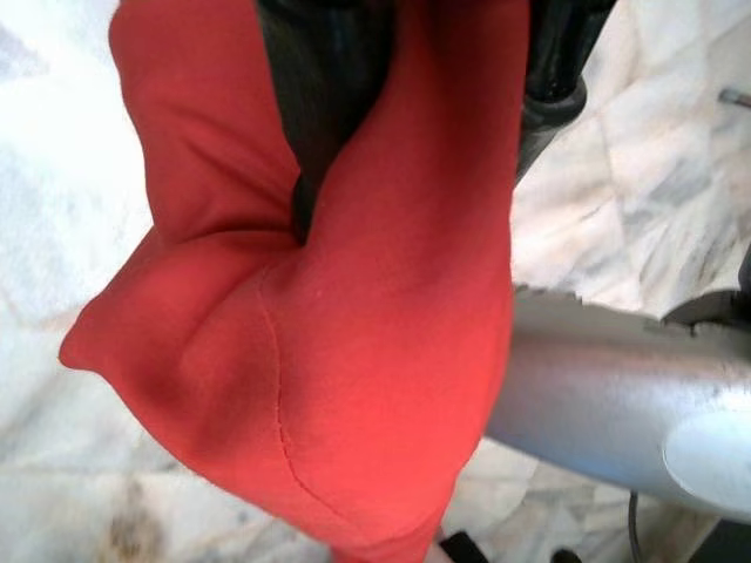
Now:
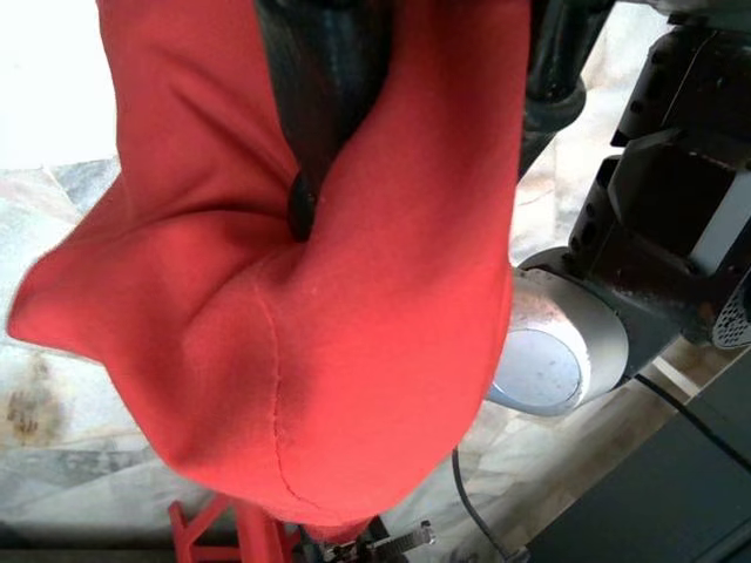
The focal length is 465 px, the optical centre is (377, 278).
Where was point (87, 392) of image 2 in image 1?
[182, 503]
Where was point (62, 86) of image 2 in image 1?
[113, 212]
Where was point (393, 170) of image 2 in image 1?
moved
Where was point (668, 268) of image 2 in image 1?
out of view
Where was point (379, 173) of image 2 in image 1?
moved
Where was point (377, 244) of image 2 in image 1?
moved
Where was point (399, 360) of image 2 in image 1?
moved
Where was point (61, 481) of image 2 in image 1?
out of view
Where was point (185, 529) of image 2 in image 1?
out of view
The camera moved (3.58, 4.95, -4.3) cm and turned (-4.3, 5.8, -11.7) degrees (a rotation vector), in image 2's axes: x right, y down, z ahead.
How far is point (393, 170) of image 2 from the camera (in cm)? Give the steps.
Same point in image 1: it moved, so can't triangulate
Depth by eye: about 6.3 cm
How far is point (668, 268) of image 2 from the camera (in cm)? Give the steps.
Same point in image 1: out of view, so can't triangulate
Depth by eye: about 23.5 cm
